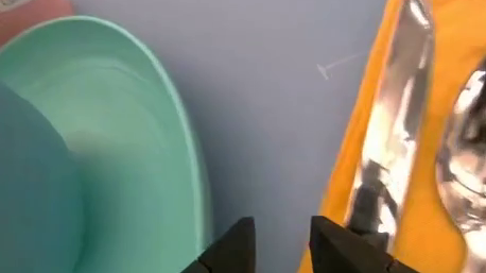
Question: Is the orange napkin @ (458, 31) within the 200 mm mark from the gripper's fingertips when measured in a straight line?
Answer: Yep

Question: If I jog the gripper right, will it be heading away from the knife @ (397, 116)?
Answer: Nope

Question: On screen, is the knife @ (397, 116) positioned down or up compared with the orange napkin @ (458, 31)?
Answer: Down

